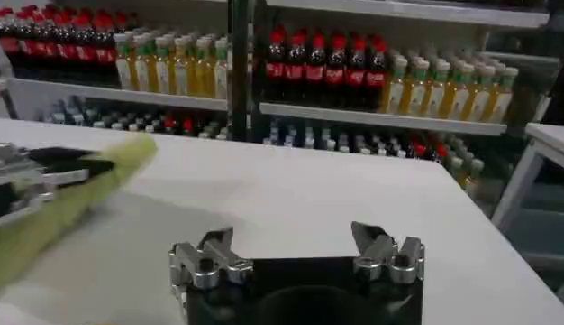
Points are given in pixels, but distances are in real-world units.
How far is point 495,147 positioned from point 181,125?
123.0 centimetres

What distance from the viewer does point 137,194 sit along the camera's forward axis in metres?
0.433

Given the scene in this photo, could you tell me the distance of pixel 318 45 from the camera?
3.343 feet

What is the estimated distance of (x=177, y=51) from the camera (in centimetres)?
106.3

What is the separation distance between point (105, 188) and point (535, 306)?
18.64 inches

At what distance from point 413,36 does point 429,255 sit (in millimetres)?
1150

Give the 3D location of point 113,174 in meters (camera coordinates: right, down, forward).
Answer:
(-0.182, 0.013, 0.323)

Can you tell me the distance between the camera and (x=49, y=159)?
0.286 meters

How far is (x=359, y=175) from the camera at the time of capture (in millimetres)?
531

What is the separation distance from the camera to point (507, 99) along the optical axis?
1.005 metres

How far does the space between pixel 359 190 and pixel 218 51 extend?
79.7 cm

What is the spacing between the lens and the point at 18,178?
22.5 centimetres

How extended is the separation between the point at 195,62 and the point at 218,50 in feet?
0.327

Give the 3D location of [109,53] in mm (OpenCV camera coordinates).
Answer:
(-619, -389, 1083)

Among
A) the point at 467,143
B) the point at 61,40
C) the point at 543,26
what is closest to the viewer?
the point at 543,26

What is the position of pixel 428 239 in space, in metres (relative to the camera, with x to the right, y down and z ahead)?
(0.195, 0.102, 0.389)

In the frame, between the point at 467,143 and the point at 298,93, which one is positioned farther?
the point at 467,143

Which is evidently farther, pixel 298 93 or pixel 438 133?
pixel 438 133

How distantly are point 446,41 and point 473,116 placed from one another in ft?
1.327

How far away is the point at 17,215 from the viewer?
22.2cm

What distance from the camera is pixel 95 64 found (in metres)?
1.102

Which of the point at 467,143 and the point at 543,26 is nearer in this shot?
the point at 543,26

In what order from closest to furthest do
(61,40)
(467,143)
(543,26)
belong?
(543,26), (61,40), (467,143)
